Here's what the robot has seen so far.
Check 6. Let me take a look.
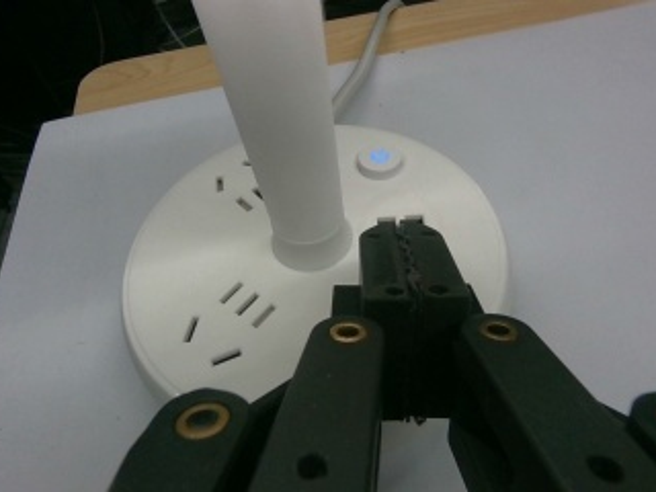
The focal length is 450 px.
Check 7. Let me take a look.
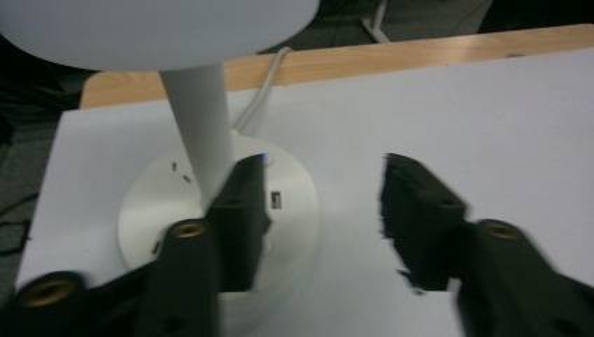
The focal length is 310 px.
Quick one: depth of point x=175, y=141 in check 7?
0.251 m
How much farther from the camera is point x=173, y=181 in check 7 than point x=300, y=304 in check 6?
0.065 m
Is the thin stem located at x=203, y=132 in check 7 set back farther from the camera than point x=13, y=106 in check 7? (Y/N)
N
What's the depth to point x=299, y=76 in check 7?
0.351 m
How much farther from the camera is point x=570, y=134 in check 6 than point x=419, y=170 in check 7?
0.109 m
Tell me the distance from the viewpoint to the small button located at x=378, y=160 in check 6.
0.153 m
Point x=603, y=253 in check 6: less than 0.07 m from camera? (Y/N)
N
